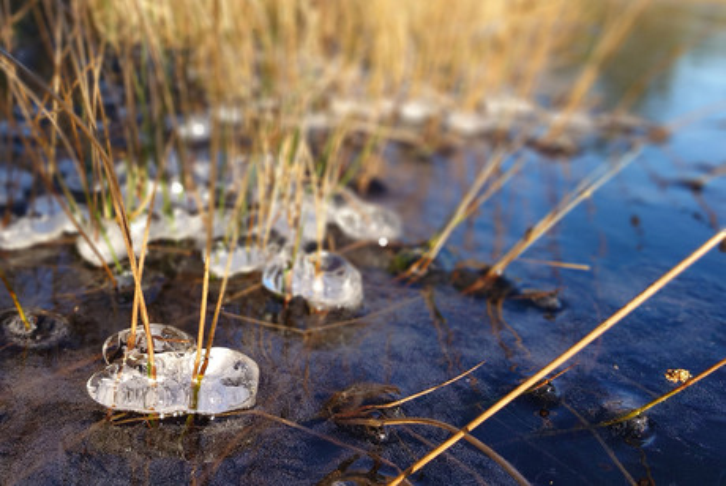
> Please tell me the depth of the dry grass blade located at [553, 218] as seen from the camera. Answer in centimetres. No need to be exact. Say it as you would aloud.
Forty-nine centimetres
